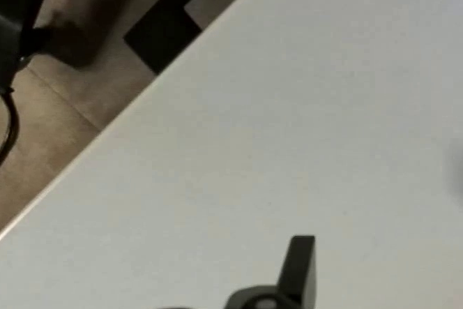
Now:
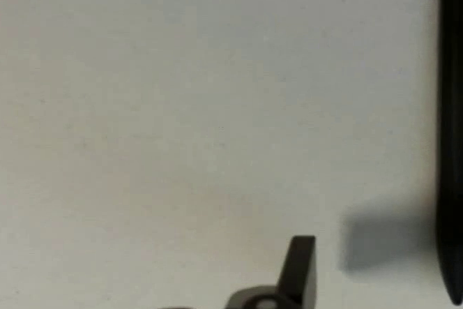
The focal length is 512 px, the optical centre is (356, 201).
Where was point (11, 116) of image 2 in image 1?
[291, 47]
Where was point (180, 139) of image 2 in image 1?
[428, 76]
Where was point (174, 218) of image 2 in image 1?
[407, 145]
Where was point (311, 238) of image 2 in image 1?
on the gripper
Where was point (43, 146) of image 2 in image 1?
[312, 75]
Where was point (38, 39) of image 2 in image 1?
out of view
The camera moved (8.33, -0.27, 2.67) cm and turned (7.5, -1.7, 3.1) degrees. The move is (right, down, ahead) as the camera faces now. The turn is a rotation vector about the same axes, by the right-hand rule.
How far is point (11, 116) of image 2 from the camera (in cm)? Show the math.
Same point in image 1: (291, 47)
Lens distortion: small
Corrected for the turn = (291, 47) rotated by (-7.5, 1.7, -3.1) degrees = (302, 121)
Disparity in x = 302 − 11 = 291 px
Pixels from centre = 302 − 356 = -54 px
Depth = (focal length × move right − pixels from centre × move ahead) ÷ disparity = (512 × 8.33 − (-54) × 2.67) ÷ 291 = (4264.96 − (-144.18)) ÷ 291 = 4409.14 ÷ 291 = 15.2 cm
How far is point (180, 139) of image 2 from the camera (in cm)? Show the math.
Same point in image 1: (428, 76)
Lens distortion: small
Corrected for the turn = (428, 76) rotated by (-7.5, 1.7, -3.1) degrees = (437, 141)
Disparity in x = 437 − 180 = 257 px
Pixels from centre = 437 − 356 = 81 px
Depth = (focal length × move right − pixels from centre × move ahead) ÷ disparity = (512 × 8.33 − 81 × 2.67) ÷ 257 = (4264.96 − 216.27) ÷ 257 = 4048.69 ÷ 257 = 15.8 cm
